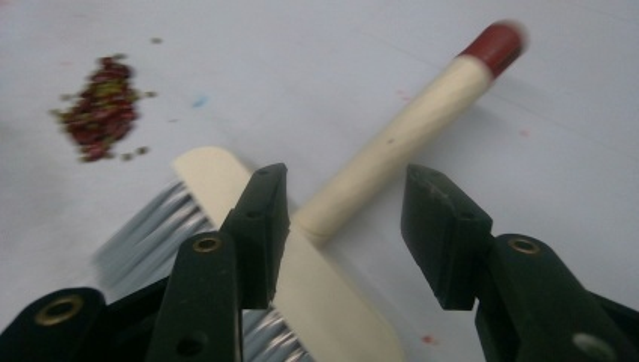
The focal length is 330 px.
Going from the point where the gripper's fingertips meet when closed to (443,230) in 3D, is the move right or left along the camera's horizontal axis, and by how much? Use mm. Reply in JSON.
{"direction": "right", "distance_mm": 21}

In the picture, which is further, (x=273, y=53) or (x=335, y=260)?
(x=273, y=53)

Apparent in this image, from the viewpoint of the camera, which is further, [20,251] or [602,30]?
[602,30]

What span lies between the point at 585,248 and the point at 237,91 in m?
0.222

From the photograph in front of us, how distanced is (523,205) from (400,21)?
0.157m

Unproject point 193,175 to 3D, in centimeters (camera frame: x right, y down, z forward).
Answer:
(-7.4, -0.3, 19.4)

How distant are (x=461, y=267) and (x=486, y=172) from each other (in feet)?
0.411

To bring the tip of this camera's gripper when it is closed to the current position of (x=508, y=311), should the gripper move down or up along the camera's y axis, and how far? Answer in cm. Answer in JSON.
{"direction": "down", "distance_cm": 1.6}

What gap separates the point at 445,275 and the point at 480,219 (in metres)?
0.016

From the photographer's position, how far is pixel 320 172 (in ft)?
0.633

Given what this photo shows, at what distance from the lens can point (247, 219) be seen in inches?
2.95

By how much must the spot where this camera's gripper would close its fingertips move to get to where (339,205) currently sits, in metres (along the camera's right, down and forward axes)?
(0.002, 0.006, 0.050)

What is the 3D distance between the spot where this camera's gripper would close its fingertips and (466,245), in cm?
4.7

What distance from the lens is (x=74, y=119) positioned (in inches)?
9.30

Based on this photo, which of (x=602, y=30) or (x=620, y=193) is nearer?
(x=620, y=193)

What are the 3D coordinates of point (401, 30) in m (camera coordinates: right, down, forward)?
(0.060, -0.109, 0.238)

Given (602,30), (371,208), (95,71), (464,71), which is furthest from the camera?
(95,71)

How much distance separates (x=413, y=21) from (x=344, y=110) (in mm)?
95

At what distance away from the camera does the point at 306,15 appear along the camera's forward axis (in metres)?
0.259

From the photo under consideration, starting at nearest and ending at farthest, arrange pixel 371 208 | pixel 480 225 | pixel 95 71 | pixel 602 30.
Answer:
pixel 480 225
pixel 371 208
pixel 602 30
pixel 95 71

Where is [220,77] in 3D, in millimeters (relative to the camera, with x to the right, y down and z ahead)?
(-72, -75, 239)

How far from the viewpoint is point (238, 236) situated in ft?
0.242

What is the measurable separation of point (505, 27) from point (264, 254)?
15.5 centimetres

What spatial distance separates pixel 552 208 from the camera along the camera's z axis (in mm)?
167

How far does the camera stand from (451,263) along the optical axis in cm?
7.5

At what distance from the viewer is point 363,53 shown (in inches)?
9.16

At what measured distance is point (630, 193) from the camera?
166 mm
